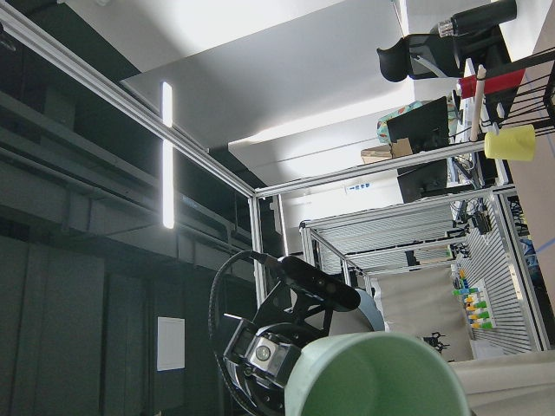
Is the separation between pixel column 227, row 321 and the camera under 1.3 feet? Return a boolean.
True
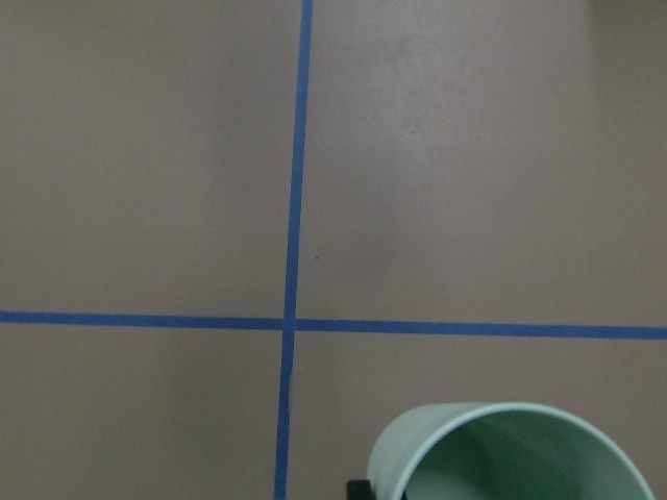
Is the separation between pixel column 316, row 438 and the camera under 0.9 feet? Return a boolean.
False
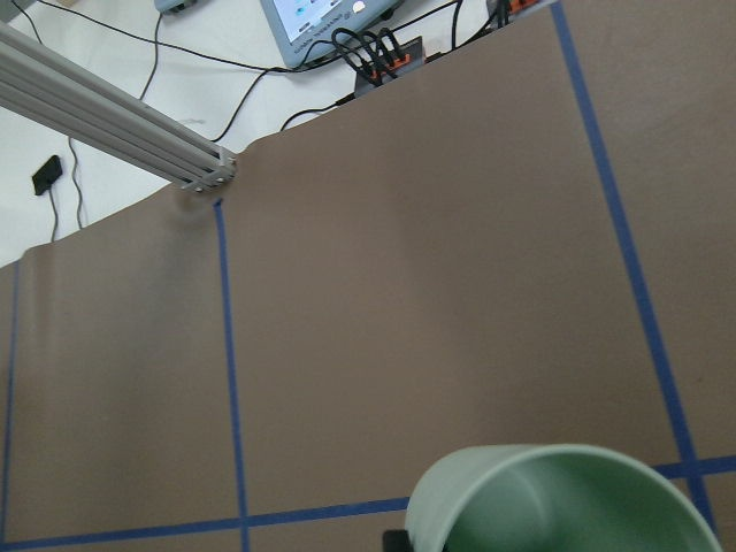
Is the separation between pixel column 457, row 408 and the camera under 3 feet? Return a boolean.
True
